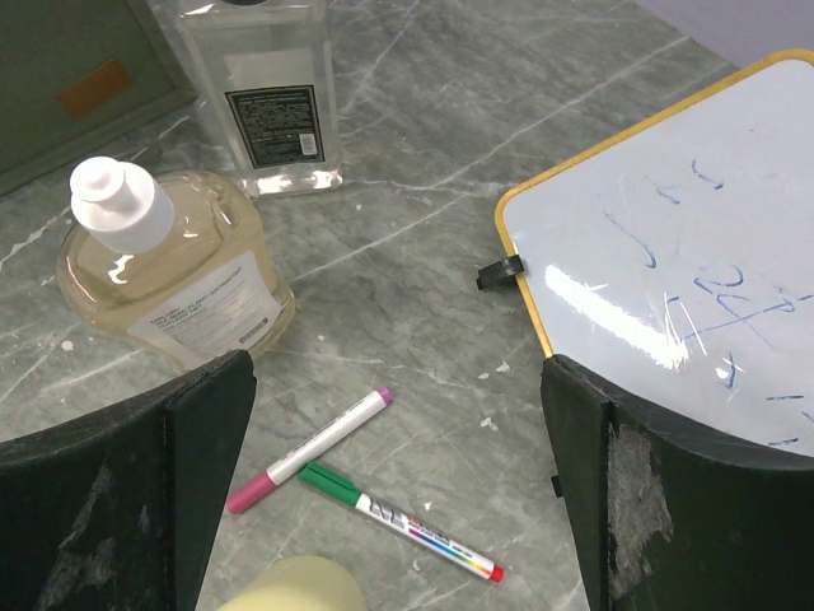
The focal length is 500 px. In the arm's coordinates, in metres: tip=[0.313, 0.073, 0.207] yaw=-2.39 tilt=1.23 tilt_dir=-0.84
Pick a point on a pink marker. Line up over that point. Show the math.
Pink marker: pixel (346, 423)
Going straight down, the gripper lands at: (390, 428)
Offset right in the picture ≈ -0.030 m
Offset up in the picture ≈ 0.002 m
Picture right, in the arm's axes = (cos(yaw), sin(yaw)) = (cos(-2.39), sin(-2.39)) = (-0.731, -0.683)
Picture up, in the arm's axes = (-sin(yaw), cos(yaw)) = (0.683, -0.731)
Move = offset right · picture right + offset up · picture up = -0.030 · (-0.731, -0.683) + 0.002 · (0.683, -0.731) = (0.023, 0.019) m
Target = tip + move = (0.313, 0.073) + (0.023, 0.019) = (0.336, 0.092) m
Distance to move = √(0.023² + 0.019²) = 0.030 m
Lined up before the move (within 0.02 m)? 0.030 ≥ 0.02, so no
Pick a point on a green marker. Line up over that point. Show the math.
Green marker: pixel (314, 474)
Going straight down, the gripper lands at: (390, 428)
Offset right in the picture ≈ -0.048 m
Offset up in the picture ≈ -0.031 m
Picture right, in the arm's axes = (cos(yaw), sin(yaw)) = (cos(-2.39), sin(-2.39)) = (-0.731, -0.683)
Picture up, in the arm's axes = (-sin(yaw), cos(yaw)) = (0.683, -0.731)
Move = offset right · picture right + offset up · picture up = -0.048 · (-0.731, -0.683) + (-0.031) · (0.683, -0.731) = (0.014, 0.055) m
Target = tip + move = (0.313, 0.073) + (0.014, 0.055) = (0.327, 0.128) m
Distance to move = √(0.014² + 0.055²) = 0.057 m
Lined up before the move (within 0.02 m)? 0.057 ≥ 0.02, so no
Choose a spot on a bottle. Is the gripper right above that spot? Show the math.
Bottle: pixel (165, 267)
Going straight down, the gripper lands at: (390, 428)
Offset right in the picture ≈ -0.098 m
Offset up in the picture ≈ 0.046 m
Picture right, in the arm's axes = (cos(yaw), sin(yaw)) = (cos(-2.39), sin(-2.39)) = (-0.731, -0.683)
Picture up, in the arm's axes = (-sin(yaw), cos(yaw)) = (0.683, -0.731)
Move = offset right · picture right + offset up · picture up = -0.098 · (-0.731, -0.683) + 0.046 · (0.683, -0.731) = (0.103, 0.033) m
Target = tip + move = (0.313, 0.073) + (0.103, 0.033) = (0.416, 0.106) m
Distance to move = √(0.103² + 0.033²) = 0.108 m
Lined up (within 0.02 m)? 0.108 ≥ 0.02, so no
